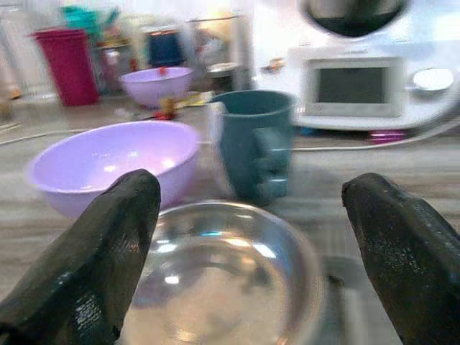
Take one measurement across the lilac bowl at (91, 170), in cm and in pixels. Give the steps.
Physical span ~ 12.5 cm
Endpoints: (28, 178), (196, 159)
Span in pixels = sqrt((196 - 28)**2 + (178 - 159)**2) = 169 px
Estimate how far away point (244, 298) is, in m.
0.17
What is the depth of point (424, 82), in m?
0.35
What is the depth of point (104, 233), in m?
0.06
